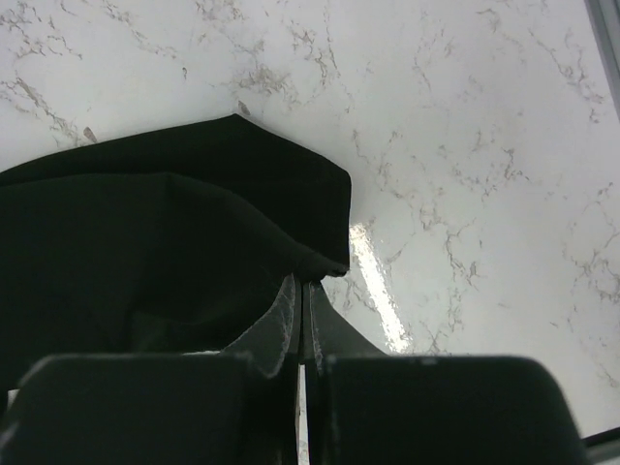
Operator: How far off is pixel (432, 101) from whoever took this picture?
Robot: 29.9 cm
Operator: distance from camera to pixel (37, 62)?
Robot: 30.3 cm
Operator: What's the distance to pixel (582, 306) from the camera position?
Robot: 31.0 cm
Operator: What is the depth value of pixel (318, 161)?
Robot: 30.0 cm
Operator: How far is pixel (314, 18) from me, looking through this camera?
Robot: 29.5 cm
